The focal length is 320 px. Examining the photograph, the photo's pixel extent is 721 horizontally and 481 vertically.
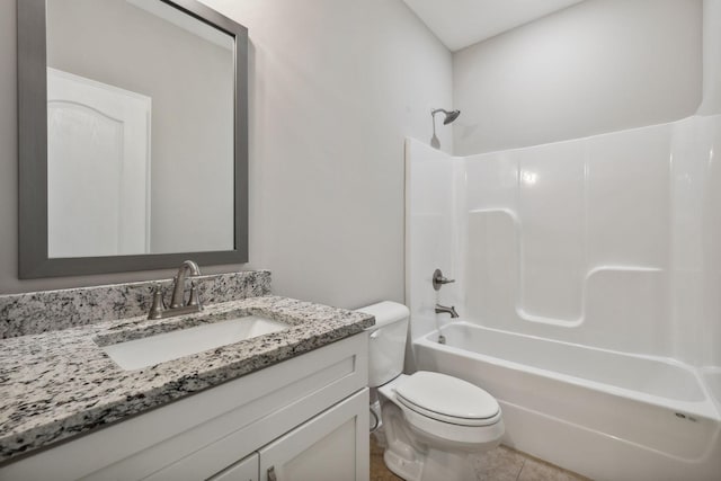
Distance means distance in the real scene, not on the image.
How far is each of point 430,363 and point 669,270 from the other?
1.47m

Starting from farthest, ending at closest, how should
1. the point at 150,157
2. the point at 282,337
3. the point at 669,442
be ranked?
the point at 669,442 → the point at 150,157 → the point at 282,337

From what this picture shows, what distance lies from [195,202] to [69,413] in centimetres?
82

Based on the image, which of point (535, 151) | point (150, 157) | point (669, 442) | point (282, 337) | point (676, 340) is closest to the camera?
point (282, 337)

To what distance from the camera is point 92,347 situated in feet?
2.39

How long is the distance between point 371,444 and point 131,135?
1815mm

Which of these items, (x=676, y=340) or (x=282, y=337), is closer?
(x=282, y=337)

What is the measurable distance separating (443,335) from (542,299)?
725 millimetres

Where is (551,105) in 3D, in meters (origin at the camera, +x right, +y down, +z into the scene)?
(1.36, -0.96, 2.30)

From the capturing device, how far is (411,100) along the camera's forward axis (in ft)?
7.27

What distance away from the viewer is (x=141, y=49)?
3.37 ft

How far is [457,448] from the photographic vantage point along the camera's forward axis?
1307 mm

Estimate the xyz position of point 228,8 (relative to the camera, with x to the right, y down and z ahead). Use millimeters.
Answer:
(-495, -867, 1209)

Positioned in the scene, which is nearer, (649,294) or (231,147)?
(231,147)

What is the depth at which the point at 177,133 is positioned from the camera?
1122mm

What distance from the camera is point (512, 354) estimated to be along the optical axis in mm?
2277

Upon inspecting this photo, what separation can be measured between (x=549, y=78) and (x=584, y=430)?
222cm

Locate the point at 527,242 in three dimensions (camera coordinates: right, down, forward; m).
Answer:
(1.19, 0.02, 2.31)

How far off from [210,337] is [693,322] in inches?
94.7

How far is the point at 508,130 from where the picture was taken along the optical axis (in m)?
2.47

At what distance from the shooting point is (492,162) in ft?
8.07

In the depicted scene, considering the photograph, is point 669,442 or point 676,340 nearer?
point 669,442

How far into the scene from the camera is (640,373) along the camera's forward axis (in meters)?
1.87
